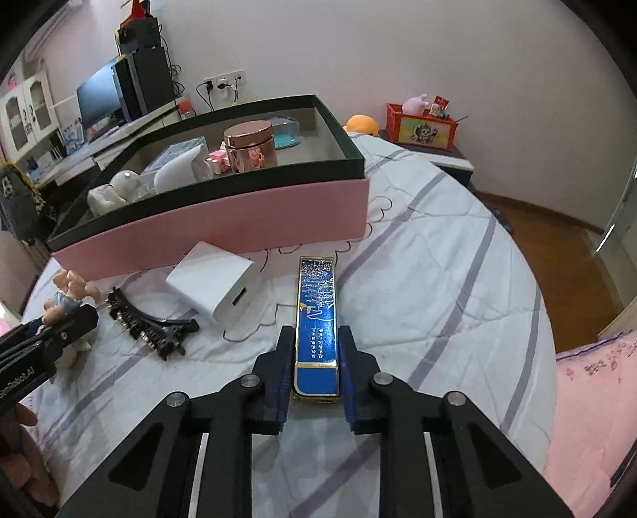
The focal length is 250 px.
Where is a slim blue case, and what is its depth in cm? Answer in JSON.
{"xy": [317, 344], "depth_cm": 10.7}
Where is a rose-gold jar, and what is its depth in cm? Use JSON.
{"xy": [249, 141], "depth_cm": 18.2}
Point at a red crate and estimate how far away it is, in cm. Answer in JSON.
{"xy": [428, 130], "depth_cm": 92.1}
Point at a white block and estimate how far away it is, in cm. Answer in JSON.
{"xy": [217, 281], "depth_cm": 12.9}
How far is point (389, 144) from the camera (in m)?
0.27
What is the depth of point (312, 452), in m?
0.09
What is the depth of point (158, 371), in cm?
11.4
